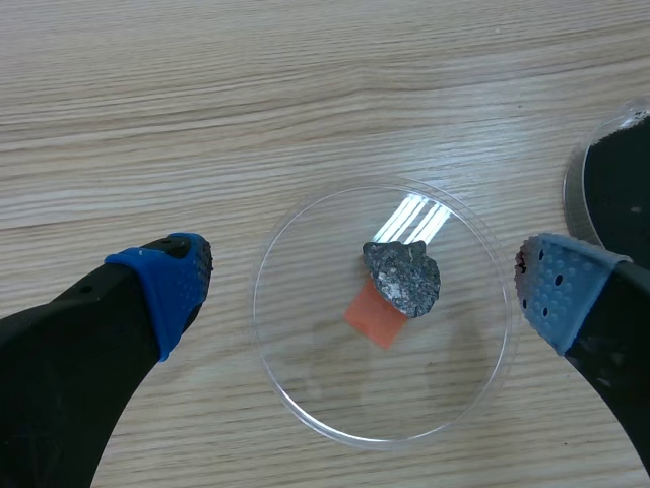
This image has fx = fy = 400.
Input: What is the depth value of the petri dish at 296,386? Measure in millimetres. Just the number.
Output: 138
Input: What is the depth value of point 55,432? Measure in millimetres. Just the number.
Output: 65
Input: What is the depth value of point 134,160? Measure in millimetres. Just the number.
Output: 159
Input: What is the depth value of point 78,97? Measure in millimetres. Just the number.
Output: 166
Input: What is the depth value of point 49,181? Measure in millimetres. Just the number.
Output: 156
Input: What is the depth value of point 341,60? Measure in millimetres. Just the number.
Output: 170
